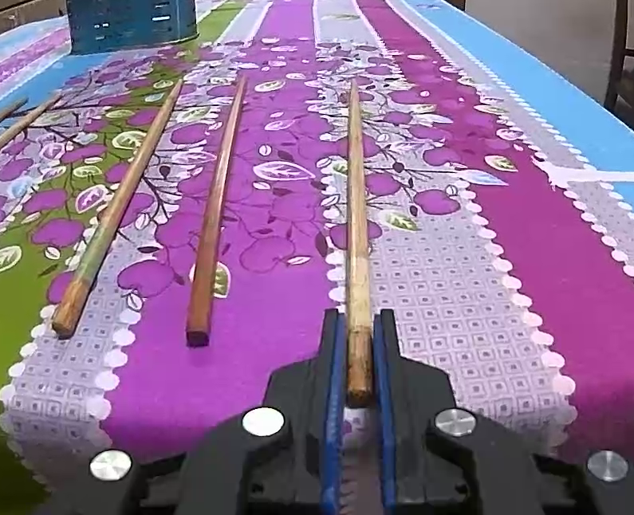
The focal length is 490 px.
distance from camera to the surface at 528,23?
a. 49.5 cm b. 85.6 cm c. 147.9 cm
c
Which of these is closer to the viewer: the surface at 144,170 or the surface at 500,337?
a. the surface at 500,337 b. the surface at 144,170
a
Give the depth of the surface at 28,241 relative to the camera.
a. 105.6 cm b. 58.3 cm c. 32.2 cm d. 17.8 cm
d
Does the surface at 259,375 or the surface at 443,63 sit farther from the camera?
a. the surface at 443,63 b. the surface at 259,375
a
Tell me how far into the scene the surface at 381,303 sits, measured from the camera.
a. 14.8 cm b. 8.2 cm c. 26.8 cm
a
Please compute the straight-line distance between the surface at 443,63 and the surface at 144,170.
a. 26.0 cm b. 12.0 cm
a
